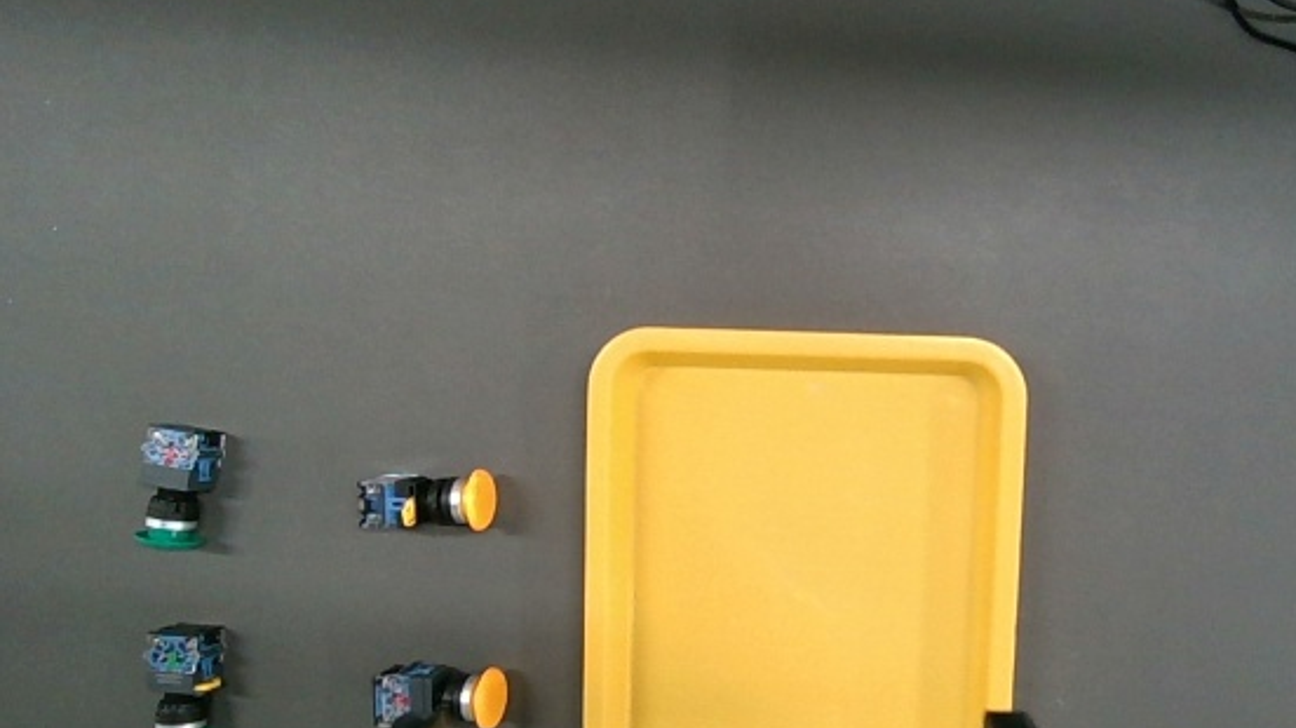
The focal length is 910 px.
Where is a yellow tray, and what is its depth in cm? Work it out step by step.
Position in the image: (804, 597)
Endpoints: (585, 592), (1019, 608)
Span in the image = √((1019 - 585)² + (608 - 592)²) = 434 px
True span ≈ 26.8 cm
Depth = focal length × true span / span in the image = 910 × 26.8 / 434 = 56.2 cm
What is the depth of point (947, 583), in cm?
58.0
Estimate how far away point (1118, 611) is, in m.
0.58
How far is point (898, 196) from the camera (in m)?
0.57
